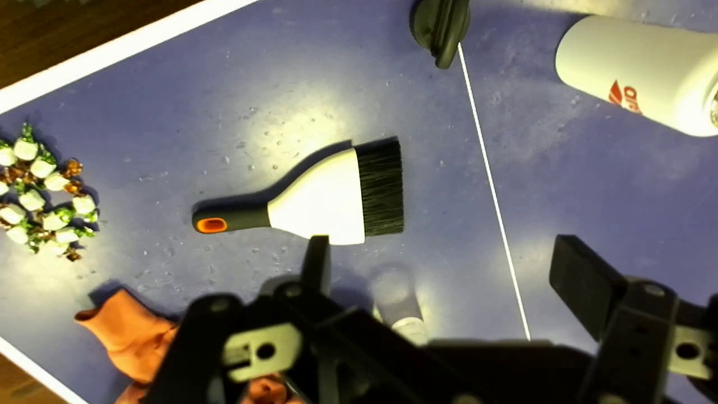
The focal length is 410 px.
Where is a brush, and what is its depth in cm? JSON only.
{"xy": [325, 202], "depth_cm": 56.0}
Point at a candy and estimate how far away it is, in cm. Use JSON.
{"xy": [31, 200], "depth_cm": 50.5}
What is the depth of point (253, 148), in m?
0.532
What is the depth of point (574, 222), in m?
0.707
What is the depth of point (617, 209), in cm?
71.0
